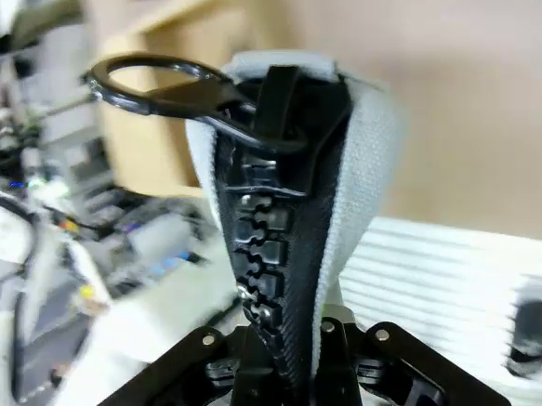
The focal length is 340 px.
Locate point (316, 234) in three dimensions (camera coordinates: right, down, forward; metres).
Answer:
(0.011, 0.007, 0.080)

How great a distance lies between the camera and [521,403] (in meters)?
0.462

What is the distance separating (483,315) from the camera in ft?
1.566

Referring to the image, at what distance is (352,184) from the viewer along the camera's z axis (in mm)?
82

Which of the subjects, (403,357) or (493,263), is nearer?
(403,357)

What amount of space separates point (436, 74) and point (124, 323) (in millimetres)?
544

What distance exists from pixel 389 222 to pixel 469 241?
0.140 m

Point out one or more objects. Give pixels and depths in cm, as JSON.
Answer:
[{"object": "zipper", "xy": [283, 245], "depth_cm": 7.7}]

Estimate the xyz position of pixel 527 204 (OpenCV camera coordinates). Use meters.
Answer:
(0.247, 0.002, 0.260)

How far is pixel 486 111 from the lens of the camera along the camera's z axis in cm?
25.6

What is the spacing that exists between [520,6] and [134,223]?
7.664 ft

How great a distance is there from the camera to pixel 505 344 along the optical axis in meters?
0.462

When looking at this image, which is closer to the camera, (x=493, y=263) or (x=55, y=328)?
(x=493, y=263)

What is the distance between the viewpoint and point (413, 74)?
0.939 feet

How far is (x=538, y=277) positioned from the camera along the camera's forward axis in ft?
1.287

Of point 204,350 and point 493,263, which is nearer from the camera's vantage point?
point 204,350

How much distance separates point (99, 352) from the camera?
470mm

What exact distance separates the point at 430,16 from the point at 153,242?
2.276 m
